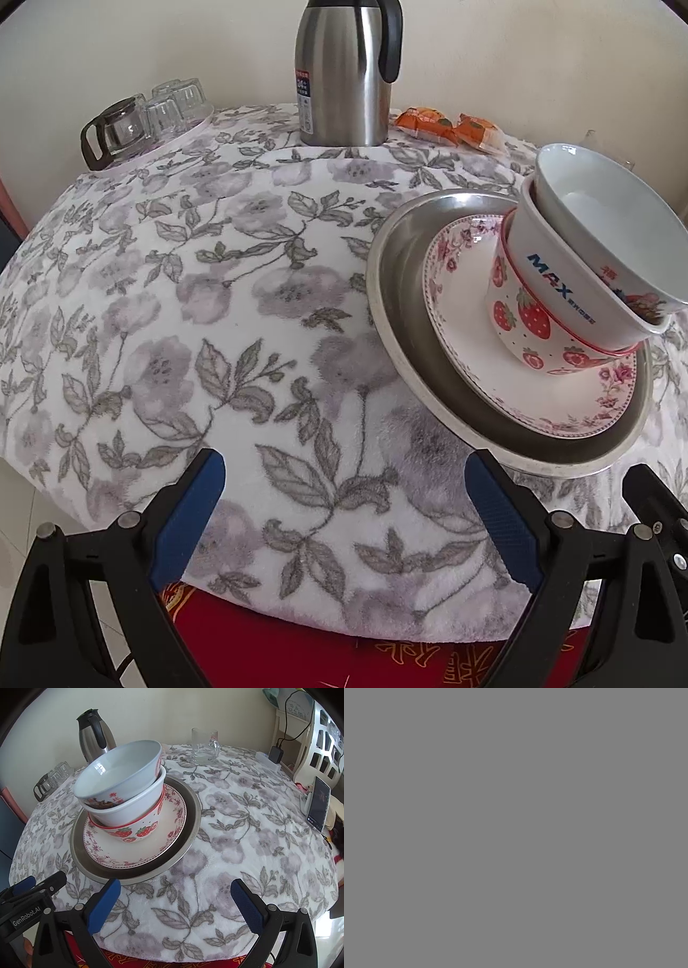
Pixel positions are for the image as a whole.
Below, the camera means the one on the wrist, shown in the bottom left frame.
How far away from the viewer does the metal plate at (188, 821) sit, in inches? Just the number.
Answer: 7.3
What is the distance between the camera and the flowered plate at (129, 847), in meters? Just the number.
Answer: 0.203
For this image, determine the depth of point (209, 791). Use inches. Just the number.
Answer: 11.4
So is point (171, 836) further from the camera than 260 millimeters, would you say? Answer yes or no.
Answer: No
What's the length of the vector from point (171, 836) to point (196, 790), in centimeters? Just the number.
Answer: 16.4
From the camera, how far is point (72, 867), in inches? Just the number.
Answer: 8.6
